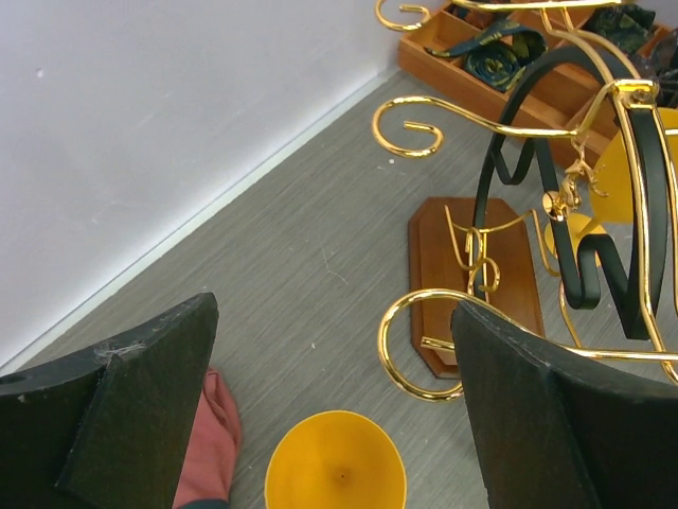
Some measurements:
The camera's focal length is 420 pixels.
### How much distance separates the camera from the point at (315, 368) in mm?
About 435 millimeters

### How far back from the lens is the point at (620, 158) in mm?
About 354 millimeters

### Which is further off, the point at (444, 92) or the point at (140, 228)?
The point at (444, 92)

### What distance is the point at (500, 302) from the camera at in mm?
About 444 millimeters

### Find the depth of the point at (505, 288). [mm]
About 451 millimeters

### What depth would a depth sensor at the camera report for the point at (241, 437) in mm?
About 406 millimeters

